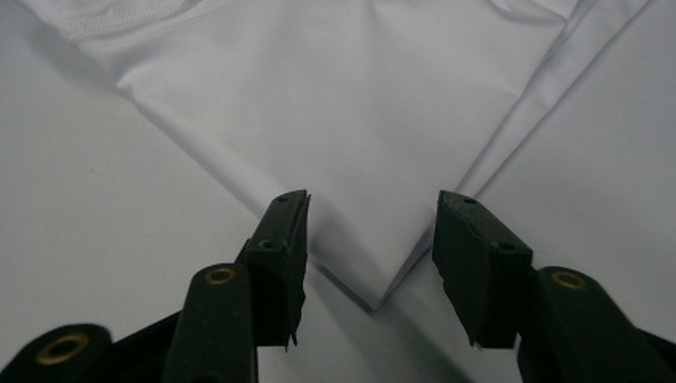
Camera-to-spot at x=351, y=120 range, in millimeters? approx. 128 mm
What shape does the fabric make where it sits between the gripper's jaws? It comes to a pointed corner, like the tip of a triangle.
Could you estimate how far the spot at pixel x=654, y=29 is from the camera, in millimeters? approx. 144 mm
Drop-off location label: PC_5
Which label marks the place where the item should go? PC_5
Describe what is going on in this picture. A black two-jaw gripper is open around the corner of a piece of smooth white fabric. The fabric is folded and lies on a plain, pale background, with a stitched edge visible near the top left.
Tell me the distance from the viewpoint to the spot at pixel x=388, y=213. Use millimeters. approx. 96 mm
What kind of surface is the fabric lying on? A plain white surface
